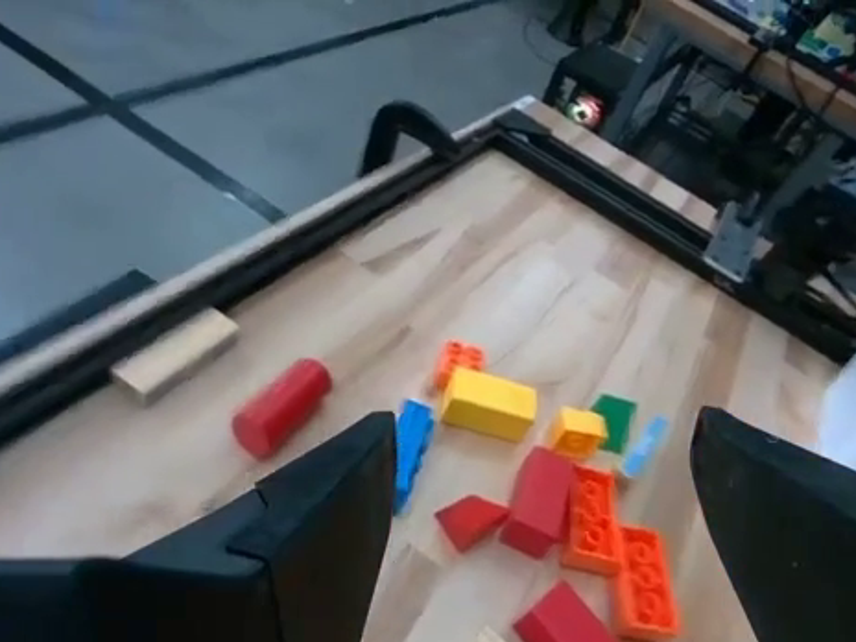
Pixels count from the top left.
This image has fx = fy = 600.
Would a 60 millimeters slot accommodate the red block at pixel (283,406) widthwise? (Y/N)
Y.
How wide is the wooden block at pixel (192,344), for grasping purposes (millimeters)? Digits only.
30
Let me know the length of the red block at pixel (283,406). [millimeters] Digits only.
66
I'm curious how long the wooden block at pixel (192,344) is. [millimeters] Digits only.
75
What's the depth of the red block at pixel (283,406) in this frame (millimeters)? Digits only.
354
